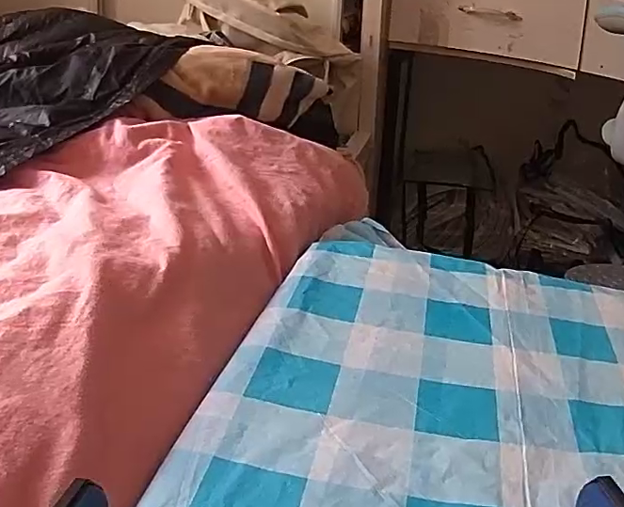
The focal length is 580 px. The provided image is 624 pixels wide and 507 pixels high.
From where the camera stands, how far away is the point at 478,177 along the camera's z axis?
1562mm

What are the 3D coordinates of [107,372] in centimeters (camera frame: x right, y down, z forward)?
(-12.4, 6.9, 33.0)

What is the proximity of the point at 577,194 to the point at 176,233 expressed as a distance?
1344mm

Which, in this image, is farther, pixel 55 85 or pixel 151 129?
pixel 55 85

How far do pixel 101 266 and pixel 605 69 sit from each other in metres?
1.116

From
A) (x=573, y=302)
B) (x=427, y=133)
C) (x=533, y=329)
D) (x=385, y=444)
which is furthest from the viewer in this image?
(x=427, y=133)

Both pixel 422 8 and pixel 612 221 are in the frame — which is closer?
pixel 422 8

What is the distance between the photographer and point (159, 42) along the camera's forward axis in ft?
2.635

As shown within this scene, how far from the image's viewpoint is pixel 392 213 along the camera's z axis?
5.000ft

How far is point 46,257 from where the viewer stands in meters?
0.419

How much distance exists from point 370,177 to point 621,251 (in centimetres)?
78.1

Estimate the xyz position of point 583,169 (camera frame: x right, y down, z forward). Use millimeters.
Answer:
(788, -263, 1564)

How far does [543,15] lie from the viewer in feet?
3.542

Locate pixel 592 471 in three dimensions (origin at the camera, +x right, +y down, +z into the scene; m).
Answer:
(0.173, 0.131, 0.309)

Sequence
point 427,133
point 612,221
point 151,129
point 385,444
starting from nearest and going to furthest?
point 385,444
point 151,129
point 612,221
point 427,133

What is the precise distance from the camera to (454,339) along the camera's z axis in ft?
1.446

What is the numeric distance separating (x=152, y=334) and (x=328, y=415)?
0.425ft

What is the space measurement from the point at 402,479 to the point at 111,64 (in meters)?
0.653

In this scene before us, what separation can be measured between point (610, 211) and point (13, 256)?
1515mm

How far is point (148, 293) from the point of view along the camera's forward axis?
0.405 m

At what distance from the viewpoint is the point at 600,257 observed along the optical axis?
146.1 centimetres

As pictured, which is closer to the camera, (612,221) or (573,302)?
(573,302)

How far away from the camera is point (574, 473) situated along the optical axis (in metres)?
0.309
